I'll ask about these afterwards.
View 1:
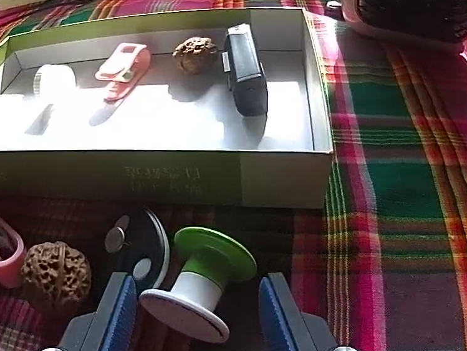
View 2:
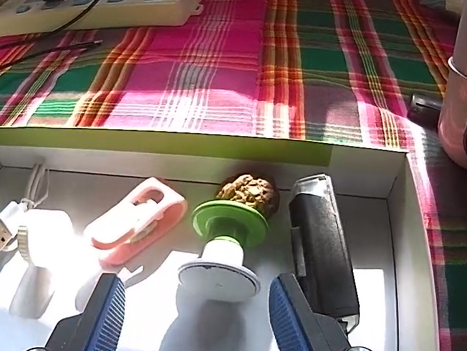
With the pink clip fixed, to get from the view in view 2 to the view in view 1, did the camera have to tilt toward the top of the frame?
no
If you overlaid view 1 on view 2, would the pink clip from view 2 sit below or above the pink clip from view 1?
below
